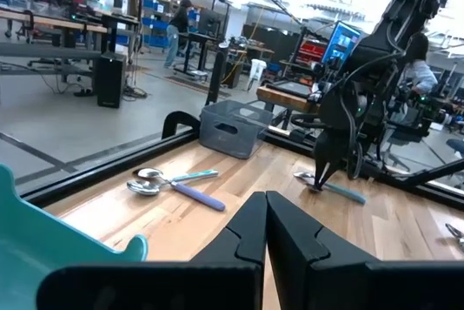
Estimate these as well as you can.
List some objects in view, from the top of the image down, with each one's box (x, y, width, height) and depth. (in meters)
- computer monitor: [198, 9, 25, 28]; 4.716 m
- black computer tower: [95, 52, 31, 56]; 3.451 m
- white stool: [246, 59, 21, 32]; 4.302 m
- black computer tower: [222, 61, 21, 28]; 4.546 m
- wooden workbench: [256, 86, 63, 27]; 1.825 m
- gray plastic bin: [200, 100, 73, 59]; 0.630 m
- teal handled spoon: [133, 168, 86, 14]; 0.460 m

